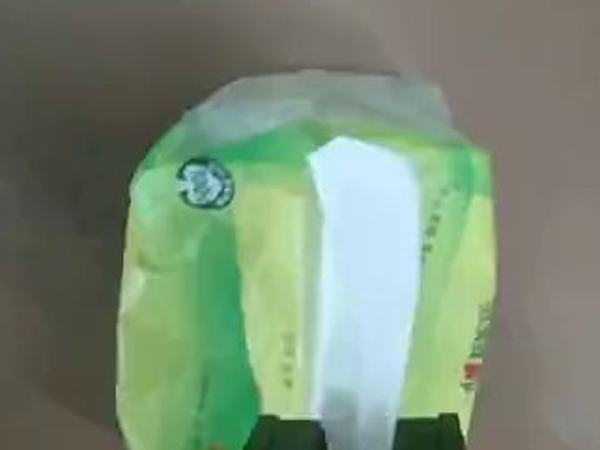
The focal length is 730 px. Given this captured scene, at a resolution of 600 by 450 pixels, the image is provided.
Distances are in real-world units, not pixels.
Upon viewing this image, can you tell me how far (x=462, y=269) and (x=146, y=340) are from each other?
0.312 ft

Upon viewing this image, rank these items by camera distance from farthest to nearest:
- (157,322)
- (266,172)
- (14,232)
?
(14,232)
(157,322)
(266,172)

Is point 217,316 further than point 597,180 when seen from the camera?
No

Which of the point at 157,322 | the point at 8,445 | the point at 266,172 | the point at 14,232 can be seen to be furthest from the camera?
the point at 8,445

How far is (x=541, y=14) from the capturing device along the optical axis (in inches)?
9.23

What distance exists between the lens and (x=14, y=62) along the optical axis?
8.72 inches

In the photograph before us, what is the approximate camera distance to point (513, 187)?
25.3 centimetres

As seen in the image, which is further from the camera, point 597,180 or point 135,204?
point 597,180

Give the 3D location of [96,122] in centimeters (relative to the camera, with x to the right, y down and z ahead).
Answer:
(-6.1, -3.1, 22.9)

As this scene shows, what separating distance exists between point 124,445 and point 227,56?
140 millimetres

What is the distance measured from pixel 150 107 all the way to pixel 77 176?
1.22 inches

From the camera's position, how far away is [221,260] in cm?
20.2

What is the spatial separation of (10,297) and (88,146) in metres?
0.056

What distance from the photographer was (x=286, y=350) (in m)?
0.206

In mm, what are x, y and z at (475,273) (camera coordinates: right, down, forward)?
(54, 15, 218)

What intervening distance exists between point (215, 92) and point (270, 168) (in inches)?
2.02

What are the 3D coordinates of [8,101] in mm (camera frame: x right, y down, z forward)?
(-84, -36, 225)

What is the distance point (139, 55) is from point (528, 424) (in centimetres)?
20.3

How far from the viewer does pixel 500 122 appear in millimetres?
245

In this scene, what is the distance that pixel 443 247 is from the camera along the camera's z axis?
0.208 metres

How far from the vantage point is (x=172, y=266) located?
0.208m

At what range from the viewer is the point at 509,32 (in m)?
0.235

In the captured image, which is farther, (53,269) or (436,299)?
(53,269)
